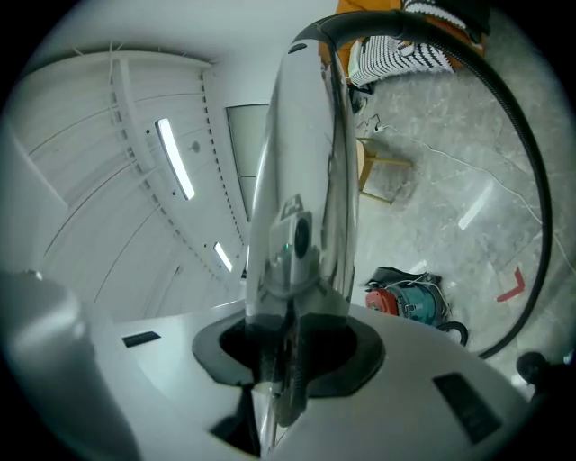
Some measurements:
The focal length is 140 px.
(1) Say which is more distant from the camera: point column 363, row 160 or point column 184, row 146.
Solution: Point column 184, row 146 is the farther one.
(2) How far are point column 363, row 160 and point column 214, row 133 from each other?
Solution: It comes to 10.8ft.
(3) Distance to point column 216, row 287 exceeds distance to point column 214, row 133 by how much?
Solution: Around 2.7ft deeper.
